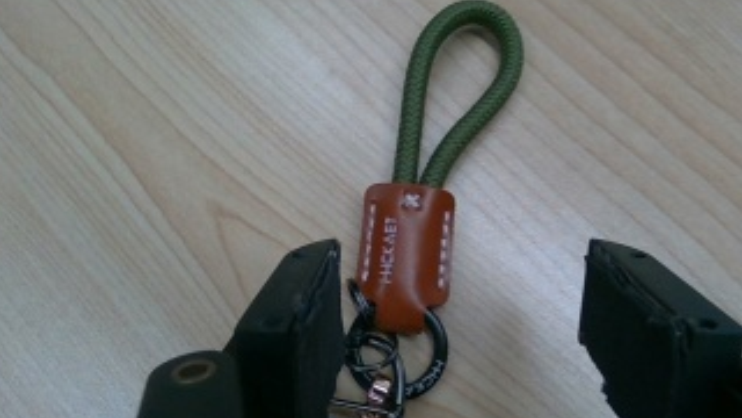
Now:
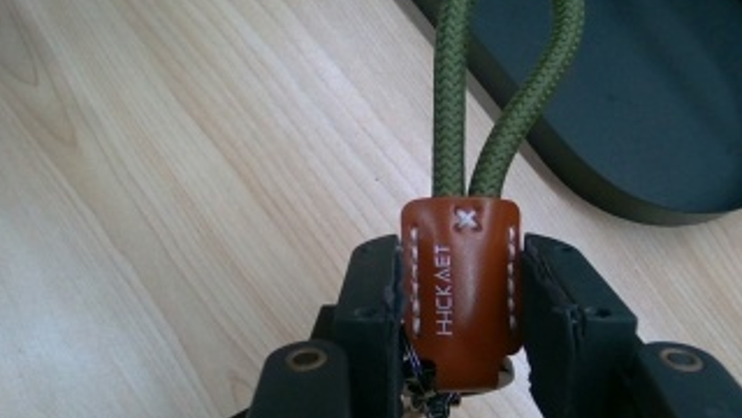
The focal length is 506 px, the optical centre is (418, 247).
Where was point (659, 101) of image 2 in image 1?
out of view
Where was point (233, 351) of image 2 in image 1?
[212, 175]
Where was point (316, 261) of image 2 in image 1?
[321, 36]
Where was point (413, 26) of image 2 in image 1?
out of view
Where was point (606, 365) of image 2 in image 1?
on the gripper
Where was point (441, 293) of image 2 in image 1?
moved
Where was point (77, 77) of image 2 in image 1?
out of view
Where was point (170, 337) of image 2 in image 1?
[116, 167]
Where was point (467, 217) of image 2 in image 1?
moved
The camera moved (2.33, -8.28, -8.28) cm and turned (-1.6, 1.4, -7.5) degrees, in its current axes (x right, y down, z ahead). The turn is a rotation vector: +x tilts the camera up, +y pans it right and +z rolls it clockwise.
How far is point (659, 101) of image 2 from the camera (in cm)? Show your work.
In image 1: out of view, so can't triangulate
Estimated depth ~ 26.2 cm
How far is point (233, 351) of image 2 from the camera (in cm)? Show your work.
In image 1: (212, 175)
Lens distortion: small
Corrected for the turn = (212, 175) rotated by (1.6, -1.4, 7.5) degrees = (209, 132)
Parallax in y = 132 - 351 = -219 px
Pixels from centre = 132 - 247 = -115 px
Depth = (focal length * move down - pixels from centre * move ahead) / parallax = (506 * (-8.28) - (-115) * (-8.28)) / (-219) = (-4189.68 - 952.2) / (-219) = -5141.88 / (-219) = 23.5 cm
